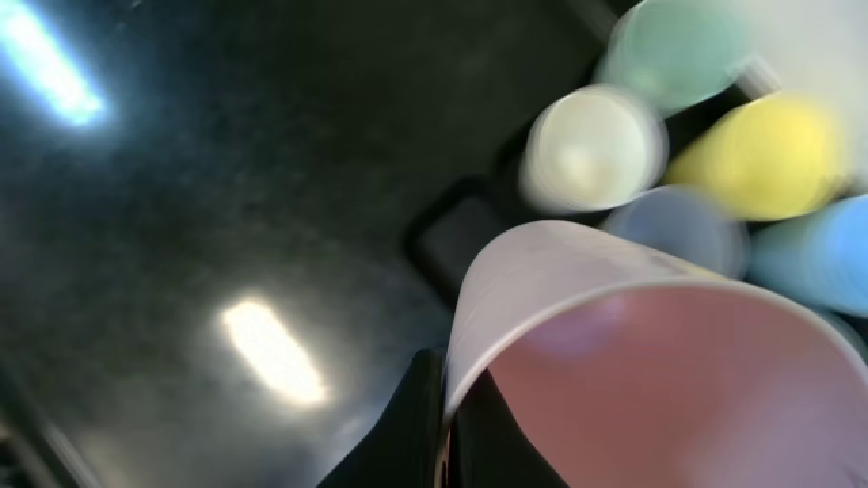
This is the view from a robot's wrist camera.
Q1. Determine whether the yellow cup at pixel [773, 156] is narrower than 13 centimetres. True or false?
A1. true

Q2. Who's closer to the camera, the pink cup at pixel [651, 355] or the white cup at pixel [593, 147]?
A2. the pink cup

